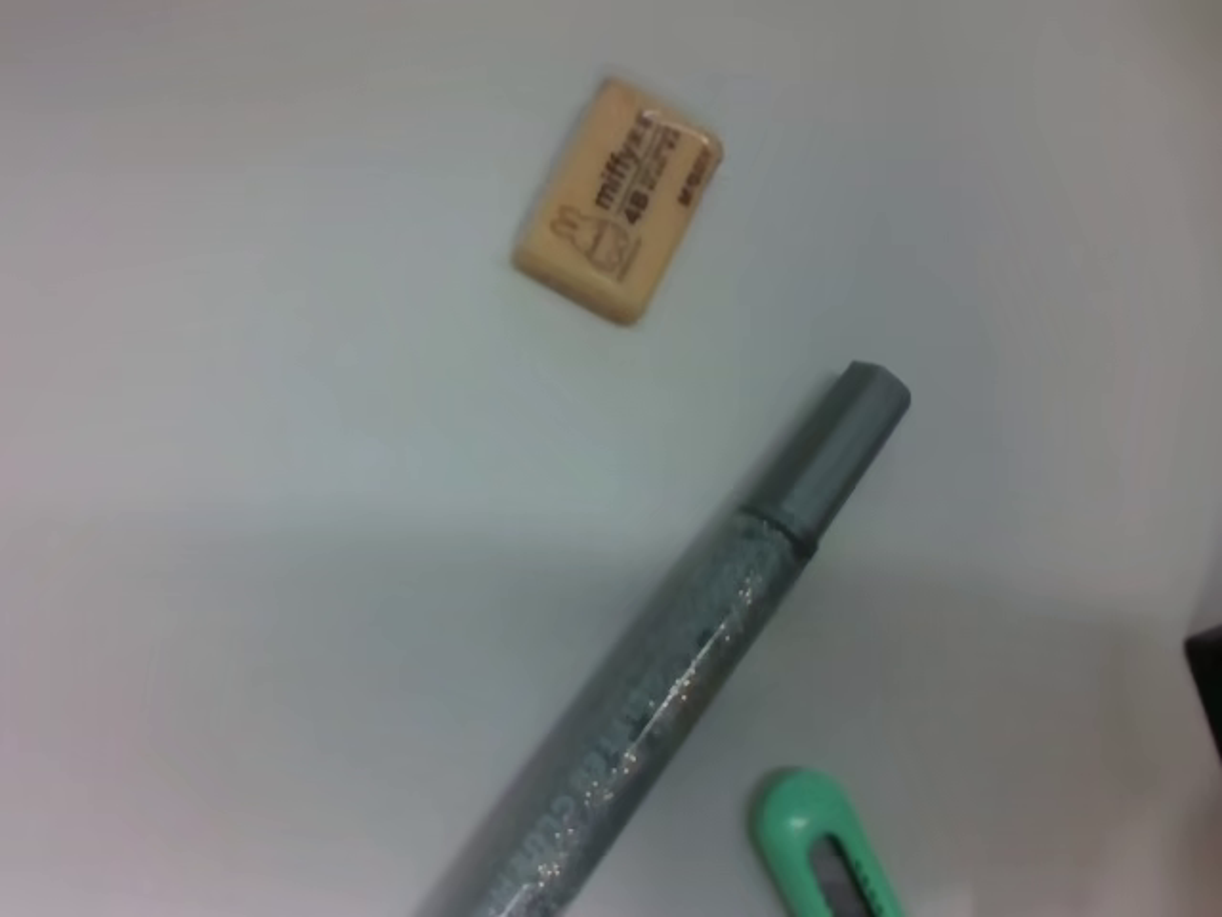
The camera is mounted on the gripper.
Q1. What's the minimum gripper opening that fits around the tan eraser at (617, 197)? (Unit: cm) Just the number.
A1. 2.3

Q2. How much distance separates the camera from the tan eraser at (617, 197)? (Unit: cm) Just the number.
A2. 17.8

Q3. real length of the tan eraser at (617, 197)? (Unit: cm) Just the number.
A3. 3.4

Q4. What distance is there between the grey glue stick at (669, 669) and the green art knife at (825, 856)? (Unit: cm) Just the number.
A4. 3.9

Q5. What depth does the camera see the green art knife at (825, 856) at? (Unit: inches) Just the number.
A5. 7.0

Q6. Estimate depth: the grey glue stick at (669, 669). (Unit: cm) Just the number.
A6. 17.0

